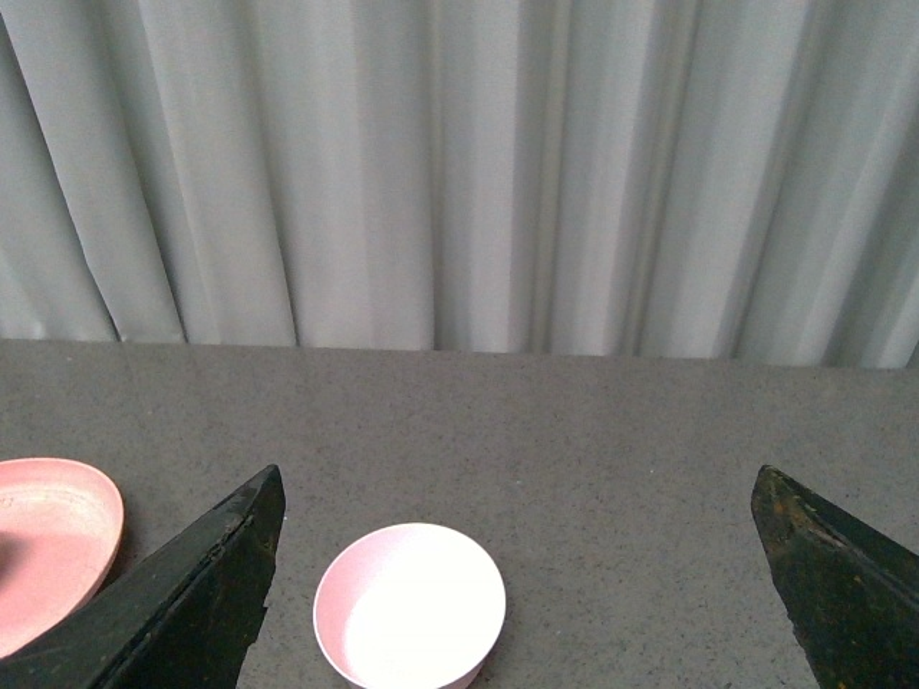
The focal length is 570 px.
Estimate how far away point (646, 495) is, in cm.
50.1
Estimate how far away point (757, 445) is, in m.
0.561
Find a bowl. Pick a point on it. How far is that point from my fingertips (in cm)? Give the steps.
Where the fingertips would meet: pixel (504, 480), depth ~ 10.0 cm
Bowl: pixel (409, 605), depth ~ 41.1 cm
Forward = object depth - fingertip depth = 41.1 - 10.0 = 31.1 cm
Right of the fingertips ~ -4.4 cm
Down from the fingertips ~ 16.1 cm
Total distance = sqrt(forward**2 + right**2 + down**2) = sqrt(31.1**2 + (-4.4)**2 + 16.1**2) = 35.3 cm
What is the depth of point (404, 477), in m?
0.524
